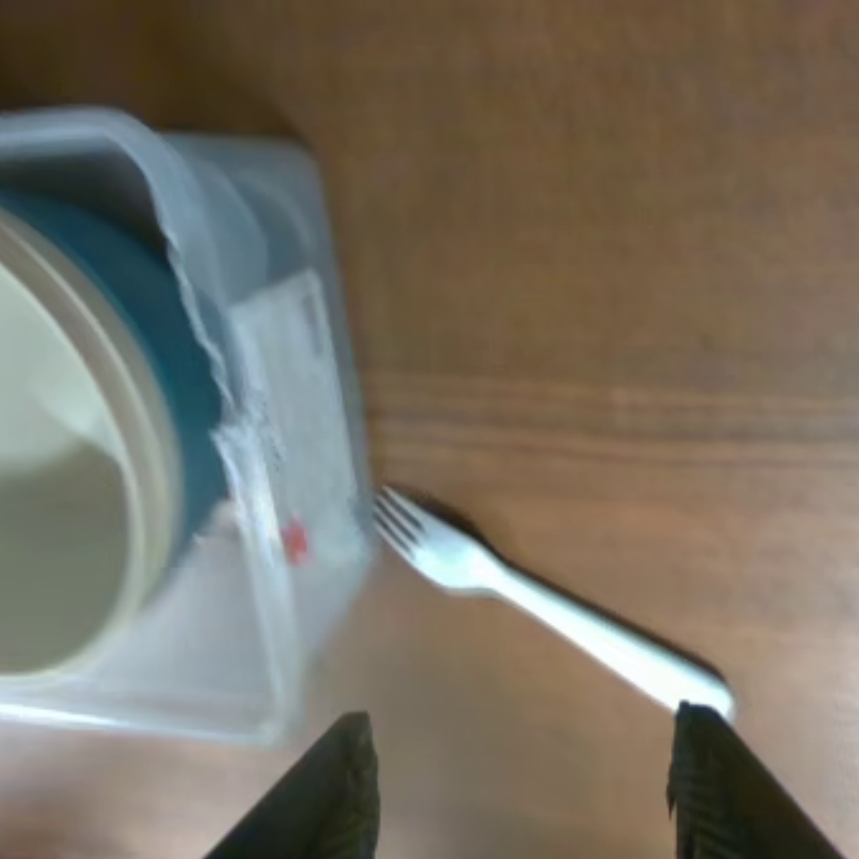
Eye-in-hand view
Prompt: Tell me the distance from the camera to the container near x=214, y=193.
Response: 205 millimetres.

Prompt: Is the container near x=214, y=193 leftward or rightward of the gripper?
Response: Left.

